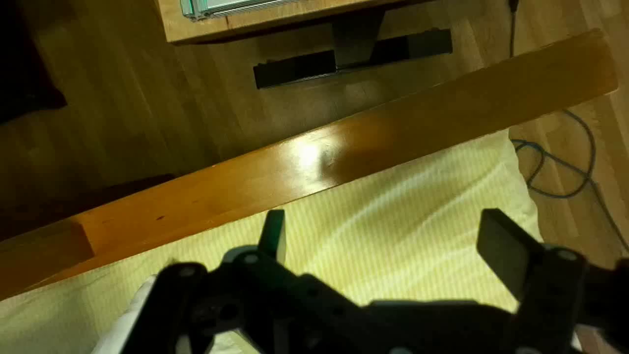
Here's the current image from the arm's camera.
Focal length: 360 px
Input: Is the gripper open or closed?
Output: The gripper is open.
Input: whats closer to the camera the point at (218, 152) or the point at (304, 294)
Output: point at (304, 294)
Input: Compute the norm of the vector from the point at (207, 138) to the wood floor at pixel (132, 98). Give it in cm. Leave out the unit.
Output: 29.3
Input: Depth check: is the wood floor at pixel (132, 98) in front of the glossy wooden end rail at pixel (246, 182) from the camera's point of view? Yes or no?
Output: No.
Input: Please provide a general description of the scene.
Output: The view looks down on a pale yellow, finely striped fabric surface bordered by a glossy brown wooden rail. Beyond the rail is a wooden floor with a dark cable on the right and part of a wooden piece of furniture with a black support at the top. Black gripper parts are visible along the bottom of the photo.
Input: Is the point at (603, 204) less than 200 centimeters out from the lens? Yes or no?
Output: Yes.
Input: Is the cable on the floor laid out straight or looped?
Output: The cable is looped.
